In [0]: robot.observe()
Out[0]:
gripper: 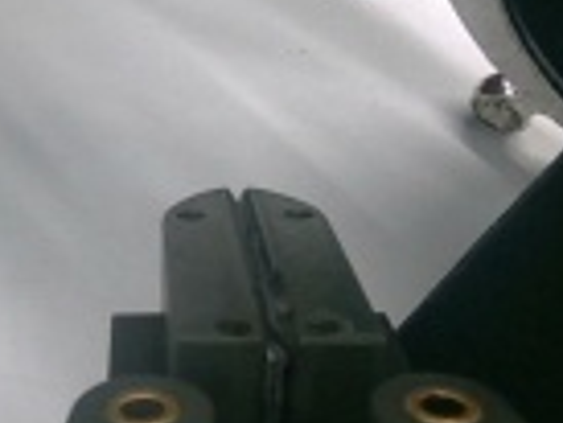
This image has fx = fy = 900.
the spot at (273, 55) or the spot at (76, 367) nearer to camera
The spot at (76, 367).
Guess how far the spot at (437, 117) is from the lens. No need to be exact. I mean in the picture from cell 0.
About 18 cm.
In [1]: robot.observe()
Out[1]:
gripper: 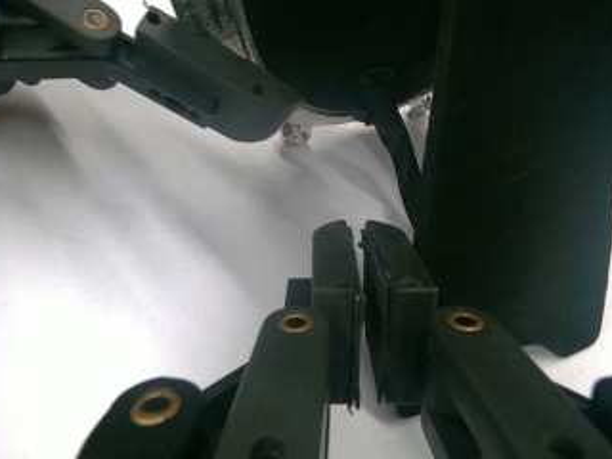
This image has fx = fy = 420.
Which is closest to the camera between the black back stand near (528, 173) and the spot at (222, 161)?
The black back stand near (528, 173).
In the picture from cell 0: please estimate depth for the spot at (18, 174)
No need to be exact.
About 15 cm.
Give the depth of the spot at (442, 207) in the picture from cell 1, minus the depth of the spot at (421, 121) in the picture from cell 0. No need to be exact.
-9 cm.
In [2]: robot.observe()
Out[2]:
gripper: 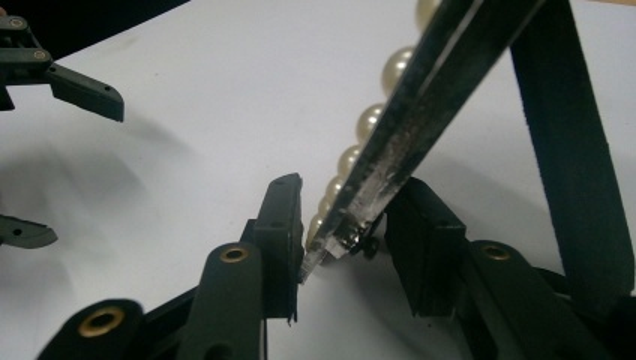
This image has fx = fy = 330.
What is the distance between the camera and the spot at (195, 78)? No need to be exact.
About 29 cm.
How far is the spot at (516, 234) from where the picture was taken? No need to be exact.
About 15 cm.
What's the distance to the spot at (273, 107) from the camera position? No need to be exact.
About 25 cm.
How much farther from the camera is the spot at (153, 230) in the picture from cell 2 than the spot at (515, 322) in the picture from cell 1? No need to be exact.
9 cm.
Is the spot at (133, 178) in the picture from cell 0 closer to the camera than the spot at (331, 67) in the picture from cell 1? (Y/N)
N.
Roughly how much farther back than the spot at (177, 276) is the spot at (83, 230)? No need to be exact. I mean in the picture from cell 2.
About 3 cm.
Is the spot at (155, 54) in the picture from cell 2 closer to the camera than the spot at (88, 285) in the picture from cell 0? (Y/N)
N.
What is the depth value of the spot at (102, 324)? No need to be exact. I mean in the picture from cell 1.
About 13 cm.
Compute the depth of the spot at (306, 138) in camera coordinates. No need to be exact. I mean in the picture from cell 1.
About 17 cm.
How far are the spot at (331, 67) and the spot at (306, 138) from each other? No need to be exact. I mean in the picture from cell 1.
About 4 cm.
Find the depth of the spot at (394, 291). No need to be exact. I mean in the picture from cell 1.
About 7 cm.
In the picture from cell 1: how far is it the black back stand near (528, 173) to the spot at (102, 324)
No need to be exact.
About 13 cm.
